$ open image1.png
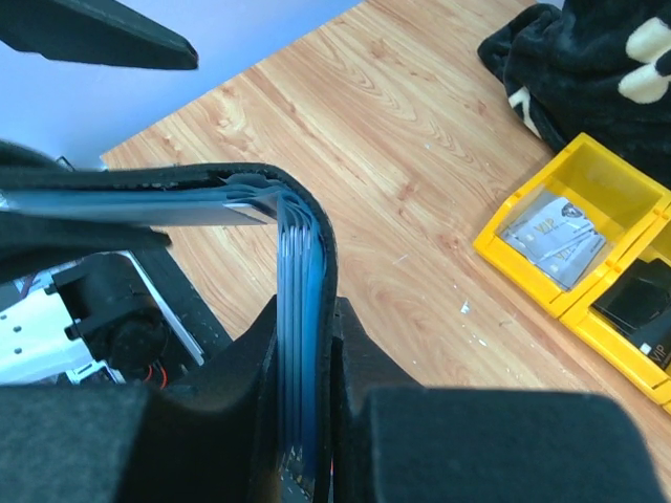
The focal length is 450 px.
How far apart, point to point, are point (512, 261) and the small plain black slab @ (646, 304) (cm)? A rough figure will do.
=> Just about 16 centimeters.
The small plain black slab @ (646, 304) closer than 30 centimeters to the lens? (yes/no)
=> No.
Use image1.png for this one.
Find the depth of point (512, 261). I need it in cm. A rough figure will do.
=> Roughly 49 centimeters from the viewpoint.
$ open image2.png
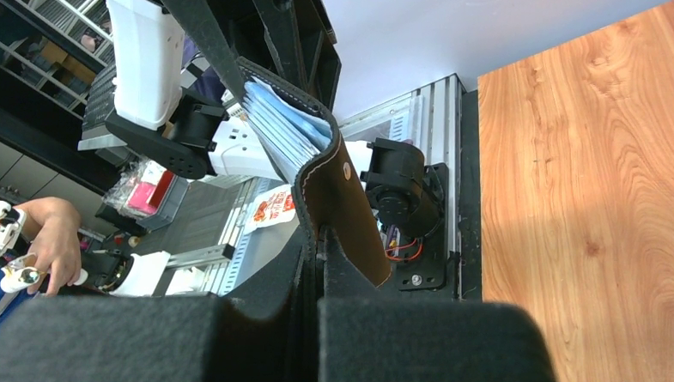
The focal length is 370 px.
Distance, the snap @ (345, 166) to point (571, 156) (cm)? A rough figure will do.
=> They're about 42 centimeters apart.
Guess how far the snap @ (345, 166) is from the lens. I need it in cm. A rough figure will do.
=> 14 centimeters or so.
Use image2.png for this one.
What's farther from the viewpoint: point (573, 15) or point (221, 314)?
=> It would be point (573, 15).
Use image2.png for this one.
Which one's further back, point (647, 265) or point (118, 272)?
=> Farther: point (118, 272)
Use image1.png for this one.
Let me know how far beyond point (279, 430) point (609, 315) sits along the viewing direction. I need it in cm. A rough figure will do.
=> About 39 centimeters further away.
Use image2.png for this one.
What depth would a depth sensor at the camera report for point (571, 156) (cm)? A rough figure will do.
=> Approximately 45 centimeters.
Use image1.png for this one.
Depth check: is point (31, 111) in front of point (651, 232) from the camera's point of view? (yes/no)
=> No.
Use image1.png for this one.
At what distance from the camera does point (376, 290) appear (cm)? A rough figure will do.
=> I'd say 53 centimeters.
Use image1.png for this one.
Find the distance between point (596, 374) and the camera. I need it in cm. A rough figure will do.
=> Its depth is about 48 centimeters.
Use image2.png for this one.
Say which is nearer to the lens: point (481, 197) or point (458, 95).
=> The nearer one is point (481, 197).
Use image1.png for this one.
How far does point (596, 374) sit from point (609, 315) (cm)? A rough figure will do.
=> I'd say 7 centimeters.
